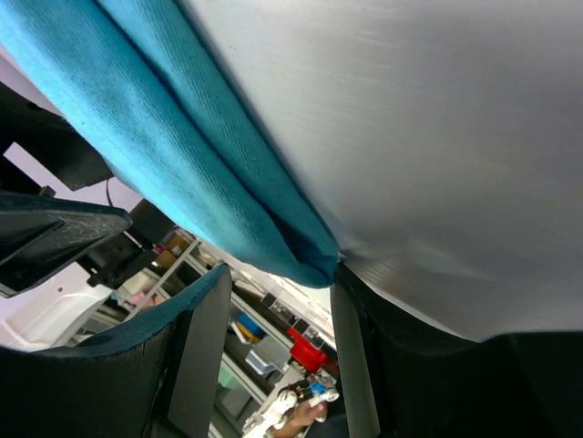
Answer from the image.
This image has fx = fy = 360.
So how far away from us is the surface at column 238, row 140 in this picture?
Options: 28.2 cm | 9.4 cm | 48.7 cm | 16.3 cm
=> 9.4 cm
camera to the surface at column 324, row 362 distance pls
Options: 56.1 cm | 443.5 cm | 222.6 cm | 111.7 cm
=> 111.7 cm
Quick one: depth of the surface at column 227, row 222?
Options: 4.3 cm | 17.9 cm | 6.9 cm | 11.1 cm
=> 11.1 cm
In the actual world, the surface at column 59, row 328 is how far from the surface at column 203, row 316?
Options: 25.8 cm | 47.5 cm
=> 47.5 cm
